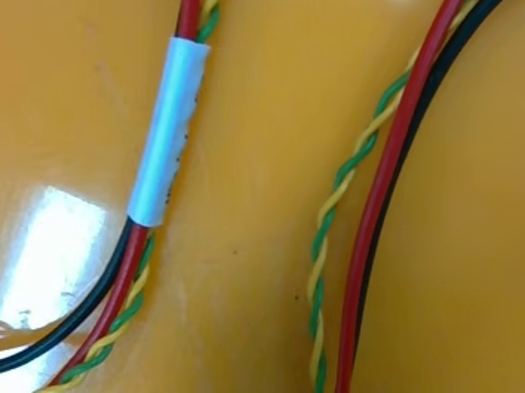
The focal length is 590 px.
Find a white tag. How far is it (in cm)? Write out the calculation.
Pixel: (184, 68)
Edges: (144, 226), (190, 42)
Size in pixels = sqrt((190 - 144)^2 + (226 - 42)^2) = 190 px
Actual size ≈ 2.3 cm
Distance from the camera = focal length * actual size / size in pixels = 590 * 2.3 / 190 = 7.1 cm
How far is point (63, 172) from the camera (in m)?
0.077
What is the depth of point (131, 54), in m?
0.072
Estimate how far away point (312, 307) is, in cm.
8.1
